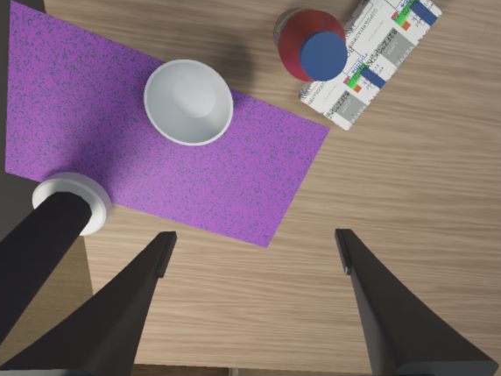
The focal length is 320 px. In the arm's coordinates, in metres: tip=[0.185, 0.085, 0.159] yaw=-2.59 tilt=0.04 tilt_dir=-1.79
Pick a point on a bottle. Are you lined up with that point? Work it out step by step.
Bottle: at (315, 49)
Spot straight below the gripper: (256, 94)
Error right in the picture ≈ 0.040 m
Error up in the picture ≈ 0.068 m
Picture right, in the arm's axes = (cos(yaw), sin(yaw)) = (cos(-2.59), sin(-2.59)) = (-0.852, -0.524)
Picture up, in the arm's axes = (-sin(yaw), cos(yaw)) = (0.524, -0.852)
Move = error right × picture right + error up × picture up = 0.040 × (-0.852, -0.524) + 0.068 × (0.524, -0.852) = (0.002, -0.079) m
Target = tip + move = (0.185, 0.085) + (0.002, -0.079) = (0.187, 0.006) m
Distance to move = √(0.002² + (-0.079)²) = 0.079 m
Lined up (within 0.02 m)? 0.079 ≥ 0.02, so no
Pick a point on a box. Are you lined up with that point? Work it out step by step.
Box: at (373, 47)
Spot straight below the gripper: (256, 94)
Error right in the picture ≈ 0.122 m
Error up in the picture ≈ 0.053 m
Picture right, in the arm's axes = (cos(yaw), sin(yaw)) = (cos(-2.59), sin(-2.59)) = (-0.852, -0.524)
Picture up, in the arm's axes = (-sin(yaw), cos(yaw)) = (0.524, -0.852)
Move = error right × picture right + error up × picture up = 0.122 × (-0.852, -0.524) + 0.053 × (0.524, -0.852) = (-0.076, -0.109) m
Target = tip + move = (0.185, 0.085) + (-0.076, -0.109) = (0.109, -0.024) m
Distance to move = √((-0.076)² + (-0.109)²) = 0.133 m
Lined up (within 0.02 m)? 0.133 ≥ 0.02, so no
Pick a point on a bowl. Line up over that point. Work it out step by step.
Bowl: at (188, 102)
Spot straight below the gripper: (256, 94)
Error right in the picture ≈ -0.079 m
Error up in the picture ≈ -0.006 m
Picture right, in the arm's axes = (cos(yaw), sin(yaw)) = (cos(-2.59), sin(-2.59)) = (-0.852, -0.524)
Picture up, in the arm's axes = (-sin(yaw), cos(yaw)) = (0.524, -0.852)
Move = error right × picture right + error up × picture up = -0.079 × (-0.852, -0.524) + (-0.006) × (0.524, -0.852) = (0.064, 0.047) m
Target = tip + move = (0.185, 0.085) + (0.064, 0.047) = (0.249, 0.132) m
Distance to move = √(0.064² + 0.047²) = 0.079 m
Lined up to begin with (within 0.02 m)? 0.079 ≥ 0.02, so no
